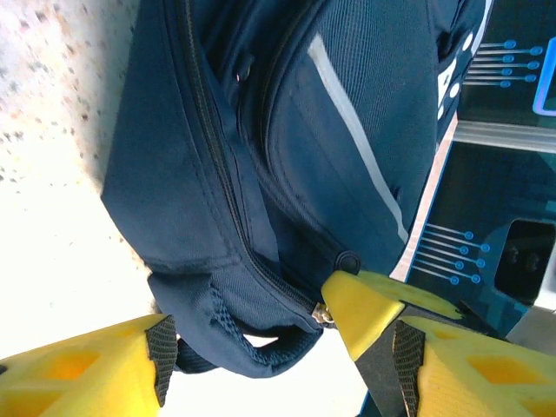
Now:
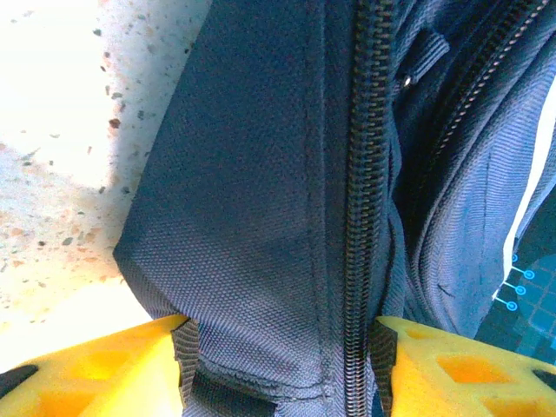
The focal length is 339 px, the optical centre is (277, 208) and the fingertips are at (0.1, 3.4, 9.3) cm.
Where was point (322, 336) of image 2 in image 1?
[218, 223]
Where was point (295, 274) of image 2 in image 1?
[192, 186]
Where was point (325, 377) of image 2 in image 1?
[230, 250]
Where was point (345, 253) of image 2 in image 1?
[213, 160]
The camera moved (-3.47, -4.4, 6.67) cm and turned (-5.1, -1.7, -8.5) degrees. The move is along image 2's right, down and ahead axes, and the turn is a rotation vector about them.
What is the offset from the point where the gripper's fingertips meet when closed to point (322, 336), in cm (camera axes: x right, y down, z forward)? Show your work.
Match in image 1: (218, 223)
Lens distortion: small
Without the rotation = (218, 223) rotated by (5.1, 1.7, 8.5) degrees = (229, 185)
Parallax in y = 185 − 336 = -151 px
Pixels from centre = 185 − 208 = -23 px
Depth = (focal length × move down − pixels from centre × move ahead) ÷ parallax = (339 × (-4.4) − (-23) × 6.67) ÷ (-151) = (-1491.6 − (-153.41)) ÷ (-151) = -1338.19 ÷ (-151) = 8.9 cm
Right of the camera = (x − centre x) × depth ÷ focal length = (322 − 277) × 8.9 ÷ 339 = 1.2 cm
Down from the camera = (y − centre y) × depth ÷ focal length = (336 − 208) × 8.9 ÷ 339 = 3.4 cm
Offset = (right, down, depth) − fingertips = (1.2, 3.4, 8.9) − (0.1, 3.4, 9.3) = (1.1, 0.0, -0.4) cm
Between the fingers? yes
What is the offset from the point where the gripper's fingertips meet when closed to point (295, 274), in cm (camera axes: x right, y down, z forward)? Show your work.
Match in image 1: (192, 186)
Lens distortion: small
Without the rotation = (192, 186) rotated by (5.1, 1.7, 8.5) degrees = (208, 144)
Parallax in y = 144 − 274 = -130 px
Pixels from centre = 144 − 208 = -64 px
Depth = (focal length × move down − pixels from centre × move ahead) ÷ parallax = (339 × (-4.4) − (-64) × 6.67) ÷ (-130) = (-1491.6 − (-426.88)) ÷ (-130) = -1064.72 ÷ (-130) = 8.2 cm
Right of the camera = (x − centre x) × depth ÷ focal length = (295 − 277) × 8.2 ÷ 339 = 0.4 cm
Down from the camera = (y − centre y) × depth ÷ focal length = (274 − 208) × 8.2 ÷ 339 = 1.6 cm
Offset = (right, down, depth) − fingertips = (0.4, 1.6, 8.2) − (0.1, 3.4, 9.3) = (0.3, -1.8, -1.1) cm
Between the fingers? no
